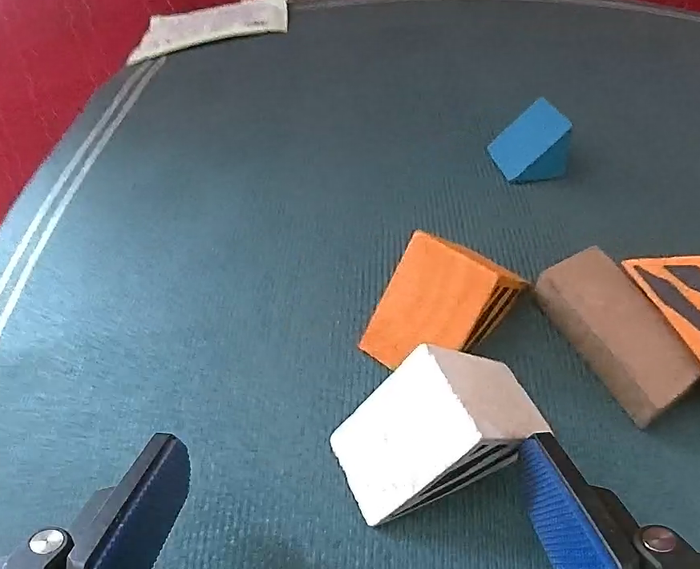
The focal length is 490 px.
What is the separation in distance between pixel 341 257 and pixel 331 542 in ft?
0.339

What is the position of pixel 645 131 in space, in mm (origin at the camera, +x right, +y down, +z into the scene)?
(163, -87, 231)

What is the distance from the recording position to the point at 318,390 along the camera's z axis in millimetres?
148

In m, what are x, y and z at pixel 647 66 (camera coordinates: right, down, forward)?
(0.217, -0.163, 0.292)

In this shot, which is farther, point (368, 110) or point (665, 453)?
point (368, 110)

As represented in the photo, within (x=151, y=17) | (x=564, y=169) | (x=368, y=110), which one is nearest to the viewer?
(x=564, y=169)

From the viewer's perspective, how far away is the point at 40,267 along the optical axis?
206 millimetres

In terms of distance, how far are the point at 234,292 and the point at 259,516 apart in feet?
0.278

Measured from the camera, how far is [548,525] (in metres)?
0.091

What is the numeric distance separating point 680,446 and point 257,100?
27.9 cm

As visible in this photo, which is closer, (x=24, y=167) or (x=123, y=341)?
(x=123, y=341)

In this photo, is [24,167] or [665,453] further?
[24,167]

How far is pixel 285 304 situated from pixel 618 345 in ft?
0.363

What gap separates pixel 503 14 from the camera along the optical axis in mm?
368

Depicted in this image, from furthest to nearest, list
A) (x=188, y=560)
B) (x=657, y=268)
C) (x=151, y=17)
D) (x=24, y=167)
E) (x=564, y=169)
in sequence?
(x=24, y=167) > (x=151, y=17) > (x=564, y=169) > (x=657, y=268) > (x=188, y=560)

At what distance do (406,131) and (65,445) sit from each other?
0.208 meters

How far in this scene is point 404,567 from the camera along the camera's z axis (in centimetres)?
10.9

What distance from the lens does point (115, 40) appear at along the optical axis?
0.481 m

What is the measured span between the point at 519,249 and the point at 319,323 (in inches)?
3.14

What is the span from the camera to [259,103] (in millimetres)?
283

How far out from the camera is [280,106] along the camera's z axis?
0.277 m

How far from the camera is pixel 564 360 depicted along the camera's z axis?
14.5 cm

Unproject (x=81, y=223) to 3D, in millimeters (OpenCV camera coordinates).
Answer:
(-136, -32, 225)
